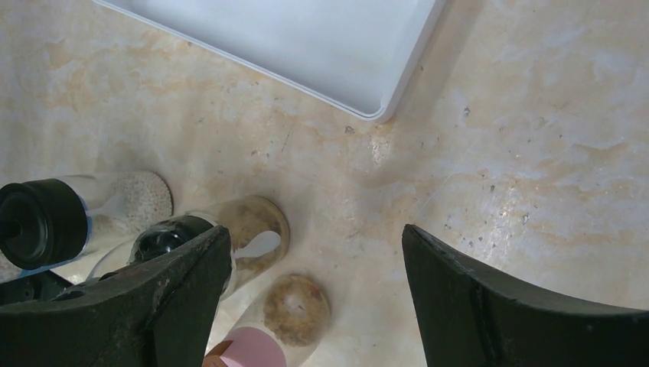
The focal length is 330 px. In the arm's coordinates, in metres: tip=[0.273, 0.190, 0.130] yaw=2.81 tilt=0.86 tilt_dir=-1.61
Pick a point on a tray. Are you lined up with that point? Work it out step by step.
Tray: pixel (339, 47)
Spot straight below the gripper: (365, 203)
Offset right in the picture ≈ -0.019 m
Offset up in the picture ≈ 0.120 m
Picture right, in the arm's axes = (cos(yaw), sin(yaw)) = (cos(2.81), sin(2.81)) = (-0.946, 0.326)
Picture up, in the arm's axes = (-sin(yaw), cos(yaw)) = (-0.326, -0.946)
Move = offset right × picture right + offset up × picture up = -0.019 × (-0.946, 0.326) + 0.120 × (-0.326, -0.946) = (-0.021, -0.120) m
Goal = tip + move = (0.273, 0.190) + (-0.021, -0.120) = (0.252, 0.070) m
Distance to move = √((-0.021)² + (-0.120)²) = 0.122 m
Lined up (within 0.02 m)? 0.122 ≥ 0.02, so no
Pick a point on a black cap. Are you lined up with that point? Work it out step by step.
Black cap: pixel (44, 221)
Spot straight below the gripper: (365, 203)
Offset right in the picture ≈ -0.192 m
Offset up in the picture ≈ -0.007 m
Picture right, in the arm's axes = (cos(yaw), sin(yaw)) = (cos(2.81), sin(2.81)) = (-0.946, 0.326)
Picture up, in the arm's axes = (-sin(yaw), cos(yaw)) = (-0.326, -0.946)
Move = offset right × picture right + offset up × picture up = -0.192 × (-0.946, 0.326) + (-0.007) × (-0.326, -0.946) = (0.184, -0.056) m
Goal = tip + move = (0.273, 0.190) + (0.184, -0.056) = (0.457, 0.134) m
Distance to move = √(0.184² + (-0.056)²) = 0.192 m
Lined up (within 0.02 m)? 0.192 ≥ 0.02, so no
